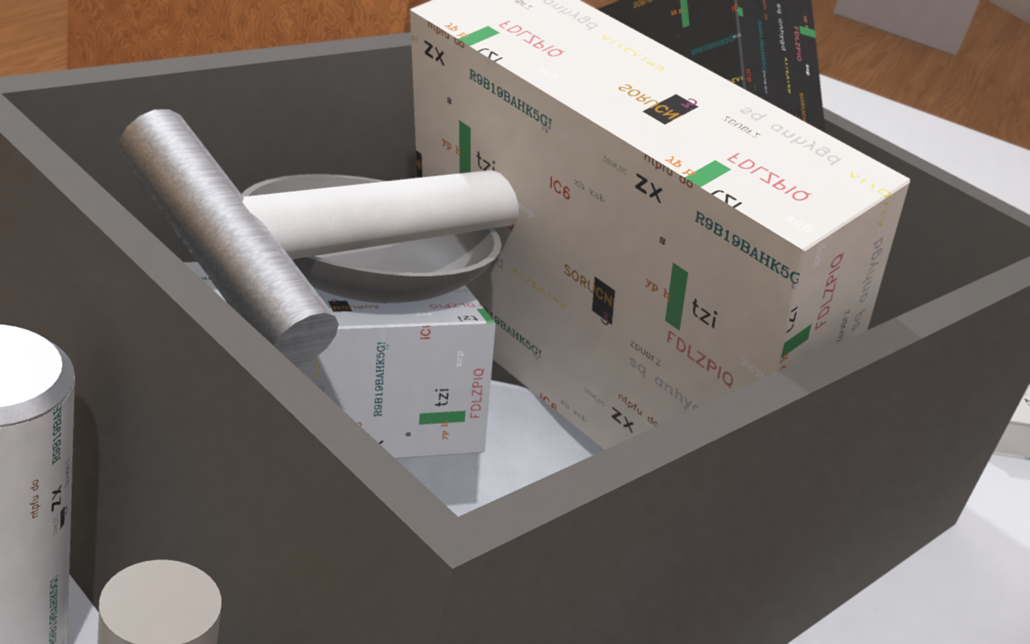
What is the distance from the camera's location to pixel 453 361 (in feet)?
1.651

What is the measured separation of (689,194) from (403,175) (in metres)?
0.245

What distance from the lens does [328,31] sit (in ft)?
5.666

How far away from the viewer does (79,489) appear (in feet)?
1.570

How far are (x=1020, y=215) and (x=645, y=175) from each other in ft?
0.766

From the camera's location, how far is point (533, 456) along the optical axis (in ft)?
1.965

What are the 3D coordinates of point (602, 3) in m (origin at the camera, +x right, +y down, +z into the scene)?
(0.237, -0.865, 3.388)

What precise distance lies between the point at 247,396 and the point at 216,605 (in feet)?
0.228

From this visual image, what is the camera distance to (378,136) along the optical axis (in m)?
0.629

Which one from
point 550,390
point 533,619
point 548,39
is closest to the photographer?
point 533,619

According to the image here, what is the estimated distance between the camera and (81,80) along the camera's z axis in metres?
0.502

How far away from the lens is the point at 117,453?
1.460 ft

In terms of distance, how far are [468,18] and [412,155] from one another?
0.139m

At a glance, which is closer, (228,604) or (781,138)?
(228,604)

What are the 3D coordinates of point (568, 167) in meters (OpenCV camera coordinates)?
(0.021, -0.061, 0.495)

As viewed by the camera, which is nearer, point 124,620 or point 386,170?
point 124,620

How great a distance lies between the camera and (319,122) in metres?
0.597
